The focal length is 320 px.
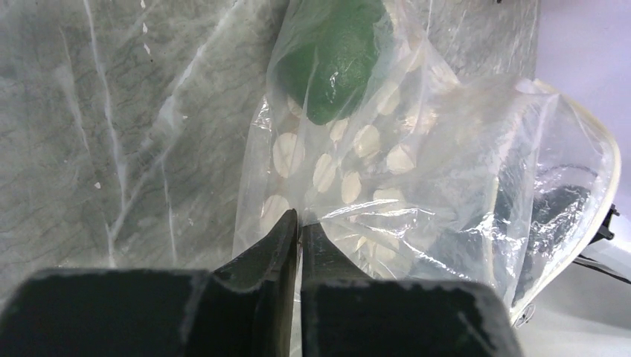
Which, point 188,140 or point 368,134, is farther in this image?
point 368,134

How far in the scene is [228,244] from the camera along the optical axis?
0.20 meters

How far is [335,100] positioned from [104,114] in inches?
4.41

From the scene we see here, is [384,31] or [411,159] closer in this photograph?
[384,31]

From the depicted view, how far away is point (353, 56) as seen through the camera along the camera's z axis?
0.17 meters

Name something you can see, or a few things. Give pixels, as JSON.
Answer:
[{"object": "bag", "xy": [417, 171]}]

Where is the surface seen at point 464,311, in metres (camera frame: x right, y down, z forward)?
(0.015, 0.013, 0.032)

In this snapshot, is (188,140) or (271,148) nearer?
(188,140)

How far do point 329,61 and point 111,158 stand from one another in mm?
117

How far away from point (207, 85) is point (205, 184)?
54 mm

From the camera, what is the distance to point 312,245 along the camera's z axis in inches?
3.90

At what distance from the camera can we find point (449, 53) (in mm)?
365

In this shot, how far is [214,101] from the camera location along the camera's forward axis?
0.18 metres

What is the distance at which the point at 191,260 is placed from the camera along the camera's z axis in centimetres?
18.5

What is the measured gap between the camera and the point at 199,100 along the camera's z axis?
6.76 inches

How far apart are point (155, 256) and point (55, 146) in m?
0.07

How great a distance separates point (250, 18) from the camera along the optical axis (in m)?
0.18

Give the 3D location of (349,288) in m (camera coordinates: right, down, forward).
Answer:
(0.004, 0.011, 0.033)
